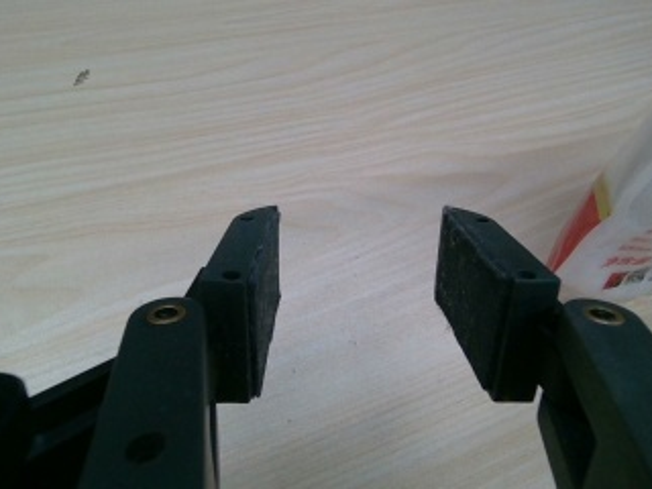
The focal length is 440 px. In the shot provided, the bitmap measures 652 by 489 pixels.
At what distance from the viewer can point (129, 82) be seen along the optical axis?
24.5 cm

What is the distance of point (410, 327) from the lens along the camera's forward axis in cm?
16.7

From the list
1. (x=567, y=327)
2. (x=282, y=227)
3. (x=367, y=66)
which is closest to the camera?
(x=567, y=327)

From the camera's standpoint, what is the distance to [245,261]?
0.084 metres

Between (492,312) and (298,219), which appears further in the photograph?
(298,219)

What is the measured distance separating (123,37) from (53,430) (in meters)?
0.274

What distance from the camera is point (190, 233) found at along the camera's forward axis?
7.34 inches

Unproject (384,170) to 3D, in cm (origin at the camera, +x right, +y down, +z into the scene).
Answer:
(2.9, -3.7, 21.9)

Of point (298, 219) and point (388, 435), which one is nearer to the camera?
point (388, 435)

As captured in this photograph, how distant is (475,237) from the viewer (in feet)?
0.312

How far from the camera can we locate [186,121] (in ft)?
0.751

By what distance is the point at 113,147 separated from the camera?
213 millimetres

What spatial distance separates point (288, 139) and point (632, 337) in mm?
185

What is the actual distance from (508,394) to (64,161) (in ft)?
0.684

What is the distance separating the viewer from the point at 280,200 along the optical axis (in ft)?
0.660

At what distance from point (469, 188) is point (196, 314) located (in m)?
0.174

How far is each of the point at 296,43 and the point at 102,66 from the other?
0.380 feet

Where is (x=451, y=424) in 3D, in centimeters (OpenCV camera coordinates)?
(4.2, 6.0, 14.6)

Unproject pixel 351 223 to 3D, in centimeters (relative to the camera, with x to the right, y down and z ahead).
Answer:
(1.1, -1.0, 19.6)

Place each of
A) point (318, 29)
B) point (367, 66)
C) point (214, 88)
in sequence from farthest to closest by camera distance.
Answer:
point (318, 29), point (367, 66), point (214, 88)

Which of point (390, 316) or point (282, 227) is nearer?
point (390, 316)

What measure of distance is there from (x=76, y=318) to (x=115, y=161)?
3.21 inches

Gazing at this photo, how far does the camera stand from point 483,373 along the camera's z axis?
87 millimetres
